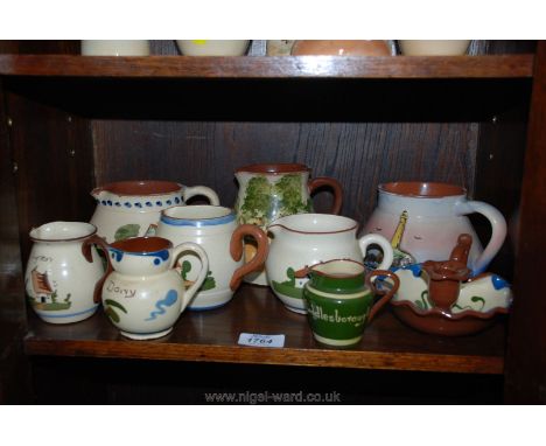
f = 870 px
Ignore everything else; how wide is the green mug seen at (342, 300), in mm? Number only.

90

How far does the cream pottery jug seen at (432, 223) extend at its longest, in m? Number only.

0.151

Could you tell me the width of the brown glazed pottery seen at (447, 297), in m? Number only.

0.114

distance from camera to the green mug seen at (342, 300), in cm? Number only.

88.1

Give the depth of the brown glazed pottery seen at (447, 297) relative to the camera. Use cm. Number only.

91.4

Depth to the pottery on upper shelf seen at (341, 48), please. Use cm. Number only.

88.0

